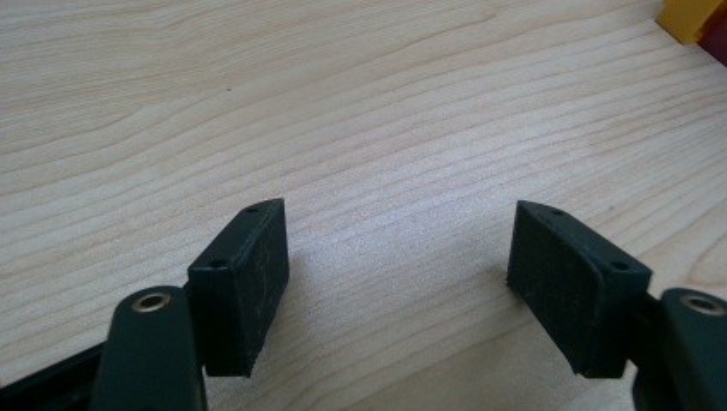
**What's the depth to point column 700, row 154? Answer in inches. Tell me briefly.**
Point column 700, row 154 lies at roughly 5.1 inches from the camera.

**What's the depth to point column 381, row 23? Answer in inches. Tell me briefly.**
Point column 381, row 23 lies at roughly 6.5 inches from the camera.

**What's the depth to point column 390, row 101? Answer in inches. Tell me briefly.**
Point column 390, row 101 lies at roughly 5.5 inches from the camera.

**What's the depth to point column 321, row 365? Answer in inches. Tell me briefly.**
Point column 321, row 365 lies at roughly 3.7 inches from the camera.

**What's the depth to point column 410, row 235? Answer in inches. Tell me briefly.**
Point column 410, row 235 lies at roughly 4.4 inches from the camera.

**What's the depth to point column 254, row 24? Answer in inches. Tell me briefly.**
Point column 254, row 24 lies at roughly 6.5 inches from the camera.

**How far does point column 156, row 300 lie from the point of view of this shot? Answer in inches. Tell me briefly.**
The camera sees point column 156, row 300 at a depth of 2.5 inches.

